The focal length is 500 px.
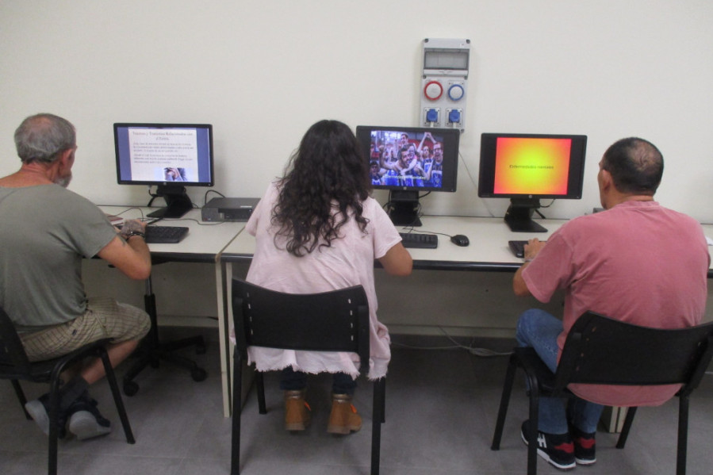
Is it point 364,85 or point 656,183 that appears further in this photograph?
point 364,85

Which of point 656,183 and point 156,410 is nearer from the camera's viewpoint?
point 656,183

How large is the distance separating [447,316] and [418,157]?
898mm

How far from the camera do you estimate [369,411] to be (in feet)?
6.98

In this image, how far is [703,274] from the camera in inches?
53.4

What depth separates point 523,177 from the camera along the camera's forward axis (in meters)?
2.26

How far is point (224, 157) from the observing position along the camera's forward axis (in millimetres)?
2508

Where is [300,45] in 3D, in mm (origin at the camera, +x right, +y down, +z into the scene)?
(-263, -899, 2349)

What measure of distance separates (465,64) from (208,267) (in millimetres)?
1636

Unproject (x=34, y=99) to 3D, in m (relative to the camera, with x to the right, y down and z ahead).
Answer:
(-1.60, -0.68, 2.49)

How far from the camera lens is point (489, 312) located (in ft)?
8.63

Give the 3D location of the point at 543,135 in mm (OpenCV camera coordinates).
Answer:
(826, -451, 2212)

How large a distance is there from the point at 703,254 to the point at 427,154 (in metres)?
1.17

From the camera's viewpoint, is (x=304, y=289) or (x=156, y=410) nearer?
(x=304, y=289)

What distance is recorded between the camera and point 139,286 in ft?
8.85

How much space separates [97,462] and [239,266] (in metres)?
0.88

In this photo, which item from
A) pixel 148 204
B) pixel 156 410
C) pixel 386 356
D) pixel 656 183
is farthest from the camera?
pixel 148 204

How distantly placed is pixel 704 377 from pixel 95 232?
2.76 meters

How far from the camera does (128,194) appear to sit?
8.54 ft

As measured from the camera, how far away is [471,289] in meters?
2.60

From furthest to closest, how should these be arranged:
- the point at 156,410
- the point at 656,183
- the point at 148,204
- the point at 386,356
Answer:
the point at 148,204, the point at 156,410, the point at 386,356, the point at 656,183

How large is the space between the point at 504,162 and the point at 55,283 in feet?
5.94

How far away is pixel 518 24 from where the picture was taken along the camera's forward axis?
7.46ft
